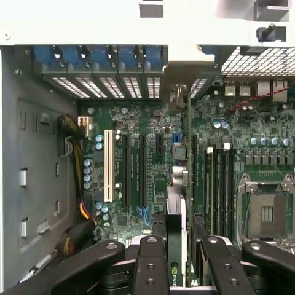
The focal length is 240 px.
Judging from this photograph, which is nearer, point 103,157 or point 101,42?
point 101,42

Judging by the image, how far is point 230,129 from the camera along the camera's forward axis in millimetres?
296

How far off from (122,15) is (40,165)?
0.732ft

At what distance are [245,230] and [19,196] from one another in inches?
9.96

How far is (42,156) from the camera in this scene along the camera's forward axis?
21.7 cm

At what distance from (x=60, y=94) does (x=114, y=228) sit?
16.8 cm

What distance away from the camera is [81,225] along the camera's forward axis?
0.808ft

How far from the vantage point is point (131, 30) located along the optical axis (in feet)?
0.498

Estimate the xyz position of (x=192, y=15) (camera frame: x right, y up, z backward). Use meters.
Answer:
(0.060, 0.175, -0.315)

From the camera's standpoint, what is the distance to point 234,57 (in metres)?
0.206

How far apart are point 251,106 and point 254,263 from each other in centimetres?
22.8

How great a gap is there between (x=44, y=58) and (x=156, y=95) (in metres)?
0.128

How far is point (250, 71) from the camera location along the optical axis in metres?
0.244

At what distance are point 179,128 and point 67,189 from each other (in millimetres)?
149

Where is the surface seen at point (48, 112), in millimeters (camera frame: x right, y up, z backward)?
(-91, 32, -229)

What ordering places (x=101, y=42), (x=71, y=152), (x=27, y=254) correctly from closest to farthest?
(x=101, y=42)
(x=27, y=254)
(x=71, y=152)

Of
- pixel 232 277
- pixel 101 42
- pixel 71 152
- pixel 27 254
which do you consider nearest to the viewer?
pixel 232 277

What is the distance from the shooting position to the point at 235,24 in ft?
0.493

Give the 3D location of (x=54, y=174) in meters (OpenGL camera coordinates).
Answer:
(-0.091, -0.026, -0.243)

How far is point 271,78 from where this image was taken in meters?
0.259

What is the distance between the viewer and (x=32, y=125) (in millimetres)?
201

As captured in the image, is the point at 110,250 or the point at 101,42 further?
the point at 101,42

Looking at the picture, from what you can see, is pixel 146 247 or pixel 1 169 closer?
pixel 146 247
